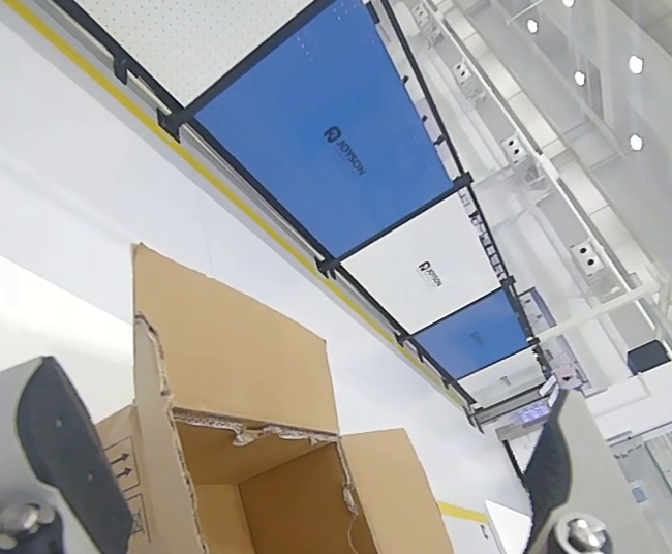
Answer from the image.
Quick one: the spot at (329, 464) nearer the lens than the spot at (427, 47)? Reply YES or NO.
YES.

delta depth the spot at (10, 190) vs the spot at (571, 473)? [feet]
4.3 ft.

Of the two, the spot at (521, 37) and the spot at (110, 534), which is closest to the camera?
The spot at (110, 534).

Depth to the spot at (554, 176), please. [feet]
20.5 ft.

